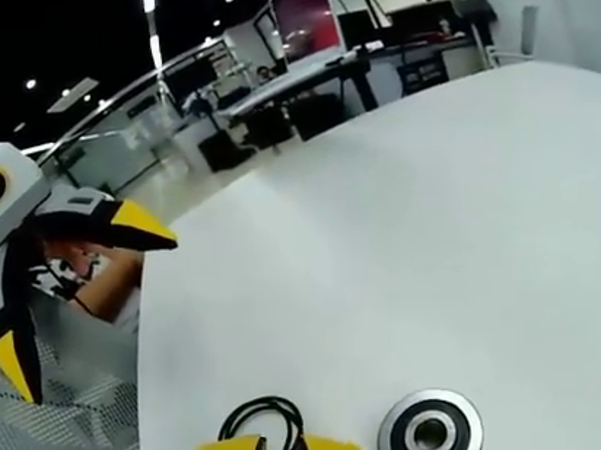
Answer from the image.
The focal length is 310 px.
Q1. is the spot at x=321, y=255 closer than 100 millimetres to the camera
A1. No.

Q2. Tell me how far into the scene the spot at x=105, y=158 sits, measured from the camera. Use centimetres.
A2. Approximately 337.4 centimetres.

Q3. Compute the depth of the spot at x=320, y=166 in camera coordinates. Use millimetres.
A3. Approximately 394 millimetres.

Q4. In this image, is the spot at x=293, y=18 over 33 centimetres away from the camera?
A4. Yes.

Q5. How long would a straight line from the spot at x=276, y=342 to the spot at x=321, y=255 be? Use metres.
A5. Approximately 0.081 metres.

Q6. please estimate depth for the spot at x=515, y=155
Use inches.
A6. Approximately 9.7 inches.

